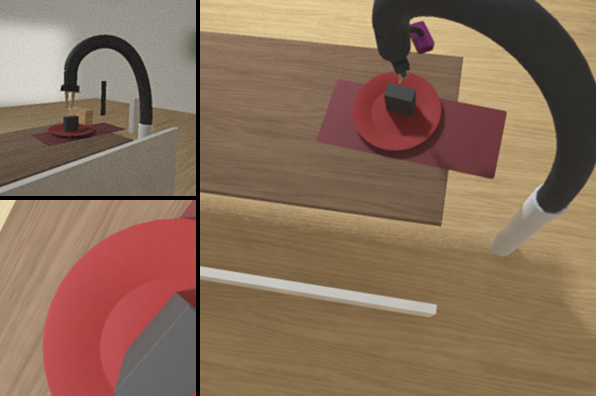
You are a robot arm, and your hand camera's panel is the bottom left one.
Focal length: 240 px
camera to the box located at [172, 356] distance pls ~14.6 centimeters
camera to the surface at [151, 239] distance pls ~20.6 centimeters
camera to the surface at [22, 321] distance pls ~25.9 centimeters
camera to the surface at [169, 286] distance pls ~21.7 centimeters
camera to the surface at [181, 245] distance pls ~20.2 centimeters
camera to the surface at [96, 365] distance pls ~24.1 centimeters
